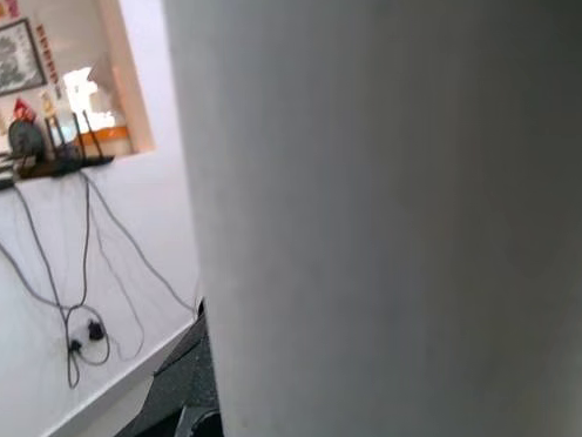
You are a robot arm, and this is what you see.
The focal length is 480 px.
What depth would a depth sensor at the camera report for the point at (556, 174)?
4 cm

What depth would a depth sensor at the camera report for the point at (269, 177)?
5 cm

What depth would a depth sensor at the camera report for the point at (275, 298)?
5 cm

